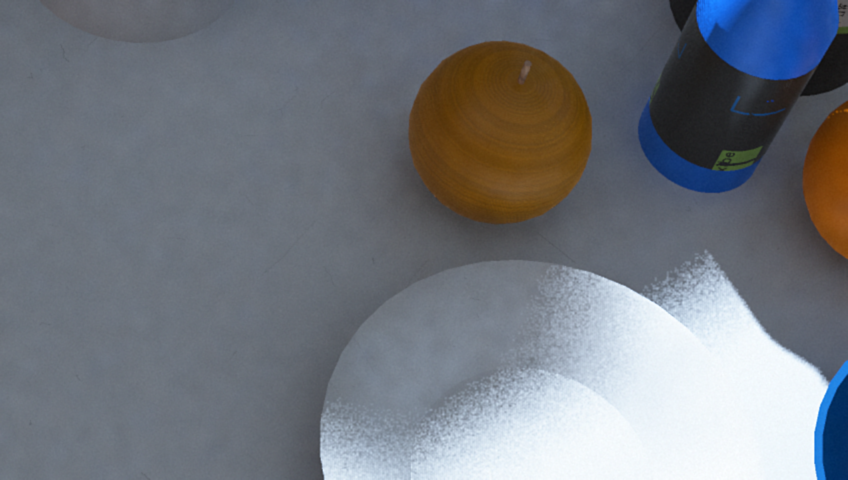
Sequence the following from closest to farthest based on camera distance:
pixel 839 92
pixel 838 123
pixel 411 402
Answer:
pixel 411 402
pixel 838 123
pixel 839 92

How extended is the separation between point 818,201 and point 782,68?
0.194ft

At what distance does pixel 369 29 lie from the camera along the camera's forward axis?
759mm

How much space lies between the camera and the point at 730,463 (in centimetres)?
66.6

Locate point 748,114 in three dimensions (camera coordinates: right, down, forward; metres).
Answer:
(0.116, -0.045, 0.707)

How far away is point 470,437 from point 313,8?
0.19 m

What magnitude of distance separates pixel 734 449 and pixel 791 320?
0.251ft

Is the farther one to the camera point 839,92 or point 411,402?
point 839,92

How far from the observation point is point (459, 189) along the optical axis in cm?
68.5

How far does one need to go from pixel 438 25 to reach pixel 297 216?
11.0 centimetres

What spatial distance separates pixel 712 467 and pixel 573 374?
0.190 ft

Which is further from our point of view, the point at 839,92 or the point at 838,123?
the point at 839,92

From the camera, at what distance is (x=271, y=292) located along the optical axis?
0.69 m

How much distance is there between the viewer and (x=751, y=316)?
72.2 centimetres

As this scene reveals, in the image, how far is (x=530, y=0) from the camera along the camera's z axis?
78.4 centimetres

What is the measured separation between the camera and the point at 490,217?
695mm

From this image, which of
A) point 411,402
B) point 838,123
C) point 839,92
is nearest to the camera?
point 411,402

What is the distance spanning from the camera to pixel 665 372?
0.68 m

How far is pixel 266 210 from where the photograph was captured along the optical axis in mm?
704

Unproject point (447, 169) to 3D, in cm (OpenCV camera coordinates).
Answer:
(0.8, -2.4, 68.3)

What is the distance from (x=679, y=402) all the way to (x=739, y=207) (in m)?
0.10

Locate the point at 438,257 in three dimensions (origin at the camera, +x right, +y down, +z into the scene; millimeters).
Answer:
(5, 6, 708)
